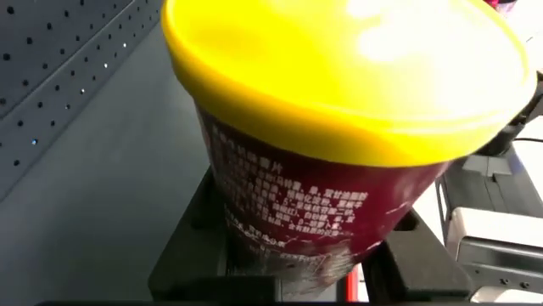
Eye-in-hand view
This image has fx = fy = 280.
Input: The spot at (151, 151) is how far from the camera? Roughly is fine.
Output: 27 centimeters
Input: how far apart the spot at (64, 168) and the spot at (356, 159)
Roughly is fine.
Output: 30 centimeters
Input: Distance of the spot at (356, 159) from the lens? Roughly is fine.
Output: 4 centimeters
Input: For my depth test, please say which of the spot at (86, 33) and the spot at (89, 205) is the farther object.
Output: the spot at (86, 33)
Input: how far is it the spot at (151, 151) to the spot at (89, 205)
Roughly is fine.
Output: 7 centimeters
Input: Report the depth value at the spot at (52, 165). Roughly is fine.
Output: 26 centimeters
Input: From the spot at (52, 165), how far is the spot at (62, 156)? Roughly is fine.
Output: 1 centimeter
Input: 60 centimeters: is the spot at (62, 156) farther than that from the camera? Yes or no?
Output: no
